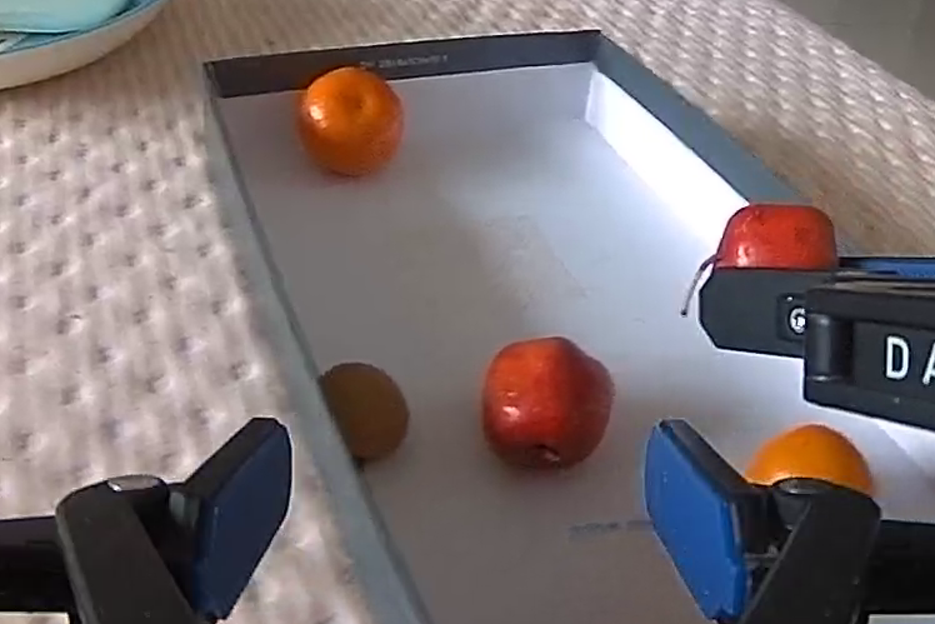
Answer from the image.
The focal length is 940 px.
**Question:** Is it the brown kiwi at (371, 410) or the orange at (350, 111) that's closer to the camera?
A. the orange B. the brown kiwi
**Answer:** B

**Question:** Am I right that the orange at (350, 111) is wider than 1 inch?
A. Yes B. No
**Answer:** A

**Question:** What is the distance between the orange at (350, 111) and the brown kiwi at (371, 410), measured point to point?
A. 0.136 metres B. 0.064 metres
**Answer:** A

